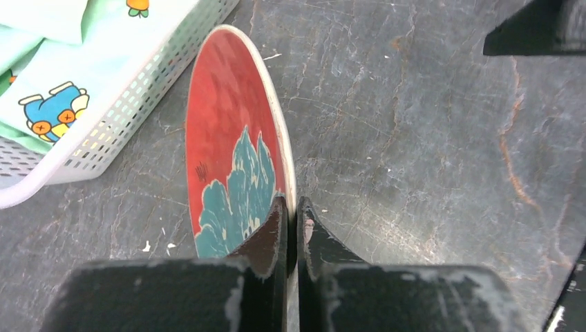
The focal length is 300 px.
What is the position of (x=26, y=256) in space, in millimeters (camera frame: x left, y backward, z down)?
(277, -302, 91)

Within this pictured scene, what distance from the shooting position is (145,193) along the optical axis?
31.3 cm

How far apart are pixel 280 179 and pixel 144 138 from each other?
25.6 cm

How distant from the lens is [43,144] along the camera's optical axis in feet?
1.001

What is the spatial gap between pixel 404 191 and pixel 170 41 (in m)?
0.268

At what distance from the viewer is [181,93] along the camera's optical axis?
13.30 inches

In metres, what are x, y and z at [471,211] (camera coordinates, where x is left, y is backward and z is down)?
(-0.174, -0.298, 0.045)

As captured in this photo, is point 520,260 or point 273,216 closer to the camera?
point 273,216

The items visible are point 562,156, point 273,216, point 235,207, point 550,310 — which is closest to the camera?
point 273,216

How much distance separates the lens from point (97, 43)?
0.324 m

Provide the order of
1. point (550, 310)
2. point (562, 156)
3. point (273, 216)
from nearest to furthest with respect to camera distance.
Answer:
point (273, 216), point (550, 310), point (562, 156)

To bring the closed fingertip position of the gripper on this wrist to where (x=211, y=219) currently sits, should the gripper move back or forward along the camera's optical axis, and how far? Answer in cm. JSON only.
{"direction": "forward", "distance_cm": 8.2}

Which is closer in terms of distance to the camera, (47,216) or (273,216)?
(273,216)

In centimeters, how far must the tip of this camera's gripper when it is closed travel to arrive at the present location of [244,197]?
4.6

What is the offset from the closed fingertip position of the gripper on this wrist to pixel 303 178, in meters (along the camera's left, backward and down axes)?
(-0.007, -0.162, -0.006)

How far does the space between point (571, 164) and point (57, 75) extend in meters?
0.552

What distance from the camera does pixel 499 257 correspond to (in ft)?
0.941

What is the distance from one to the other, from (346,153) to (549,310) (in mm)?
238

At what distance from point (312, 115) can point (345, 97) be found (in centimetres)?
4.3

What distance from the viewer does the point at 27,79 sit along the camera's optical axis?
12.28 inches

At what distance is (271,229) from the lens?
101 mm

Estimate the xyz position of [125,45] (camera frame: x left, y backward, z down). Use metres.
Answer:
(0.188, -0.322, -0.133)

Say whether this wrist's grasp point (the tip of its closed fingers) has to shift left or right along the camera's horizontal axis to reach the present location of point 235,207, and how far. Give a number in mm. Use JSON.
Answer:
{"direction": "left", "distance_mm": 39}

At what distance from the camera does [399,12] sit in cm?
35.5

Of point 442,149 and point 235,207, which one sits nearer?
point 235,207

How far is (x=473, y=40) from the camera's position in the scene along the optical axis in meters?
0.343

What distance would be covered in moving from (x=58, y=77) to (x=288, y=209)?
1.125 ft
